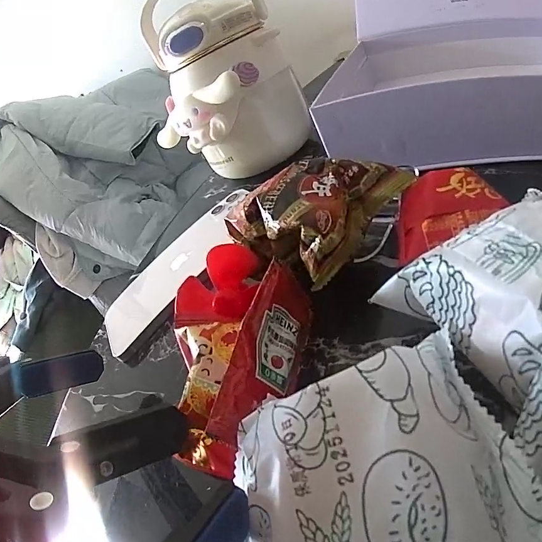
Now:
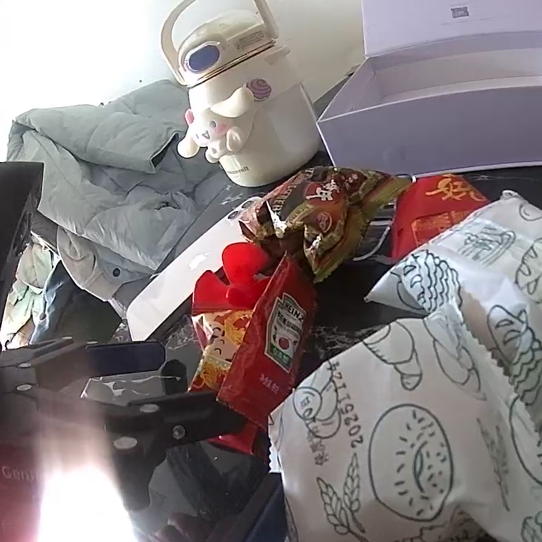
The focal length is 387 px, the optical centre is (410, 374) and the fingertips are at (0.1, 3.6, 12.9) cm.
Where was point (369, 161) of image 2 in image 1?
[367, 151]
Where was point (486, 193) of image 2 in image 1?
[499, 190]
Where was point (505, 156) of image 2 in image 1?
[513, 148]
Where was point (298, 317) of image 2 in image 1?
[291, 330]
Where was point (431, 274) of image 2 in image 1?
[443, 283]
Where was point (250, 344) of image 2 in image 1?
[238, 367]
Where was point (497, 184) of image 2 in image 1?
[507, 180]
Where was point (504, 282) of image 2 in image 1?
[526, 306]
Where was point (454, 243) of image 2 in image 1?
[472, 251]
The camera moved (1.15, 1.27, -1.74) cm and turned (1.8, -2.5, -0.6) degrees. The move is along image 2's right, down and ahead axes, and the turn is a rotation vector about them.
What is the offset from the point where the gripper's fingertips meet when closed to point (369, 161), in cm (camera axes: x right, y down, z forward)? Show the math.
In image 1: (367, 151)
Lens distortion: noticeable, but triangulation still works here
With the camera's turn undone = (367, 151) rotated by (-1.8, 2.5, 0.6) degrees = (387, 167)
Parallax in x = 387 - 369 = 18 px
Pixels from centre = 387 - 410 = -23 px
Depth = (focal length · move right - pixels from centre · move ahead) / parallax = (387 · 1.15 - (-23) · (-1.74)) / 18 = (445.05 - 40.02) / 18 = 405.03 / 18 = 22.5 cm
Right of the camera ≈ -2.7 cm
Down from the camera ≈ -14.0 cm
From the fingertips = (right, down, depth) - fingertips = (-2.7, -14.0, 22.5) - (0.1, 3.6, 12.9) = (-2.8, -17.6, 9.6) cm
If I closed now, would that point be between the fingertips? no
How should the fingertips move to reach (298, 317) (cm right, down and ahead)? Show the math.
In image 1: (291, 330)
Lens distortion: small
With the camera's turn undone = (291, 330) rotated by (-1.8, 2.5, 0.6) degrees = (310, 342)
Parallax in y = 342 - 317 = 25 px
Pixels from centre = 342 - 374 = -32 px
Depth = (focal length · move down - pixels from centre · move ahead) / parallax = (387 · 1.27 - (-32) · (-1.74)) / 25 = (491.49 - 55.68) / 25 = 435.81 / 25 = 17.4 cm
Right of the camera ≈ -5.3 cm
Down from the camera ≈ -2.7 cm
From the fingertips = (right, down, depth) - fingertips = (-5.3, -2.7, 17.4) - (0.1, 3.6, 12.9) = (-5.4, -6.3, 4.5) cm
If I closed now, would that point be between the fingertips? no
